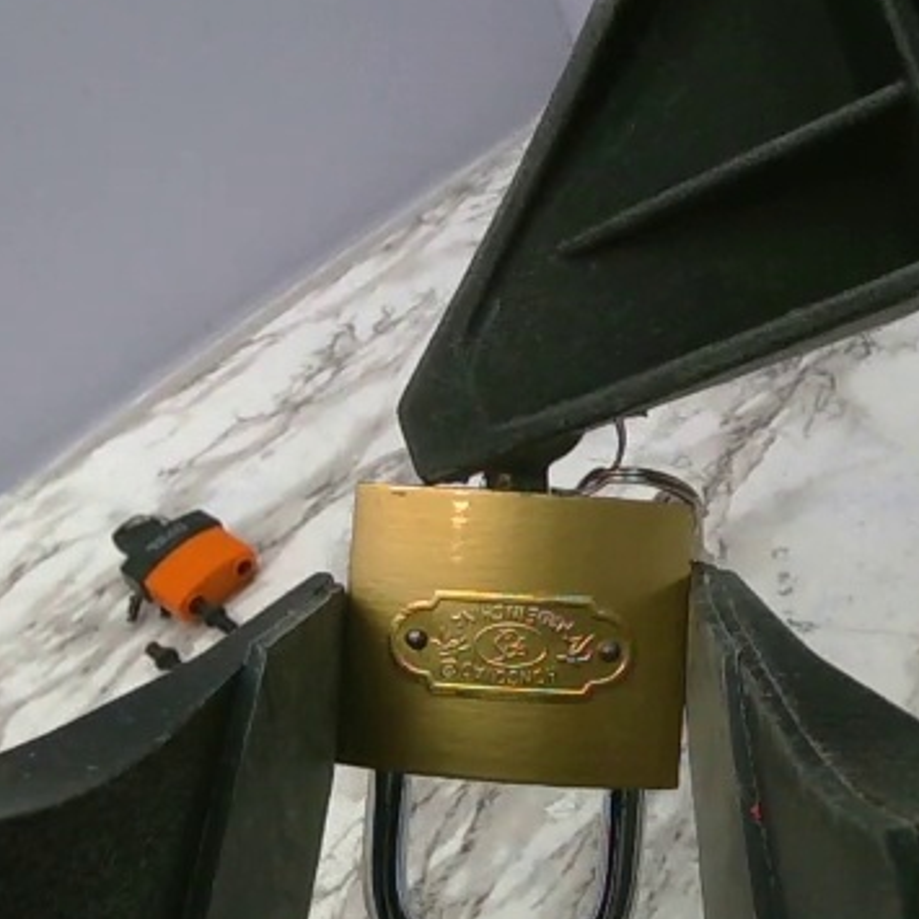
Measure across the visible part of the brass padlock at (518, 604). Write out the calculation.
Real span ≈ 3.8 cm
Edges: (506, 780), (526, 493)
Span in the image = sqrt((526 - 506)^2 + (780 - 493)^2) = 288 px
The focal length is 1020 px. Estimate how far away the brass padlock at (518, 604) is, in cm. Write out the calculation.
Depth = focal length * real span / span in the image = 1020 * 3.8 / 288 = 13.5 cm
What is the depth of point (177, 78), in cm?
63.9
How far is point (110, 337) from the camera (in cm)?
65.1
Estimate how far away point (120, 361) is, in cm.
65.9
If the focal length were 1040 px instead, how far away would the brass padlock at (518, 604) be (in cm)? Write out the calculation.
Depth = focal length * real span / span in the image = 1040 * 3.8 / 288 = 13.7 cm
